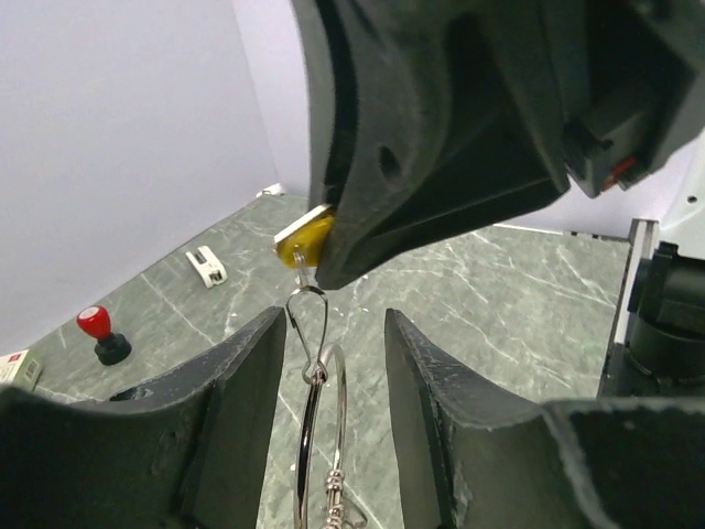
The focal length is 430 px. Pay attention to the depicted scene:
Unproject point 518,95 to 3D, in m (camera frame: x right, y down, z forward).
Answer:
(0.027, -0.028, 0.070)

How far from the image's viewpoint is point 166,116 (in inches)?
29.55

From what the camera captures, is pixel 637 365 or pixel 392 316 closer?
pixel 392 316

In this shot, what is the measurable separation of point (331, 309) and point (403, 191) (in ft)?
1.659

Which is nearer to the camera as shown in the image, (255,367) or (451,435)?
(451,435)

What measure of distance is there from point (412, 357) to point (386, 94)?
56 millimetres

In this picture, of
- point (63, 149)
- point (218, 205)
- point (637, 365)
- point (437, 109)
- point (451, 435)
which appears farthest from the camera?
point (218, 205)

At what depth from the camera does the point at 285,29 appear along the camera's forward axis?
2.521ft

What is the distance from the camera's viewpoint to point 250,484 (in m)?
0.099

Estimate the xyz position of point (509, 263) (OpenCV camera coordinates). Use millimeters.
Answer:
(221, -5, 601)

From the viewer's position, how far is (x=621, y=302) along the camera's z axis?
51.2cm

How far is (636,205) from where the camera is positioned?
2.051 ft

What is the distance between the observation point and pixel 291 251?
12.2 centimetres

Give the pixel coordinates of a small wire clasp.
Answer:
(308, 326)

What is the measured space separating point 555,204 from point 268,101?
0.590 m

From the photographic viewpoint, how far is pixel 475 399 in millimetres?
73

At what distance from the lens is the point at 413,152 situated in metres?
0.075

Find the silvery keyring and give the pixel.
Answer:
[306, 428]

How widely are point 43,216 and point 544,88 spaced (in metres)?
0.747
